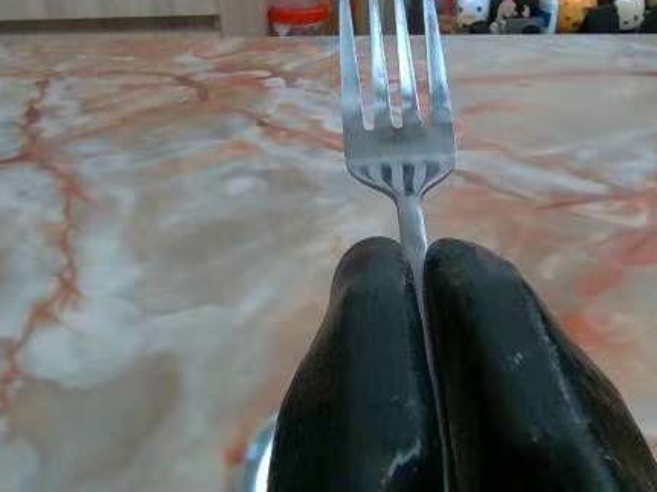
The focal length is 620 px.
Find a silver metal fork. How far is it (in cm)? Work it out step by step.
Position in the image: (403, 162)
Opposite edges: (346, 155), (454, 142)
Apparent size = √((454 − 346)² + (155 − 142)²) = 109 px
Real size ≈ 2.3 cm
Distance = focal length × real size / apparent size = 620 × 2.3 / 109 = 13.1 cm
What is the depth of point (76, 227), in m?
0.367
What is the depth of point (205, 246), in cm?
34.4
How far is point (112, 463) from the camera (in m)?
0.221
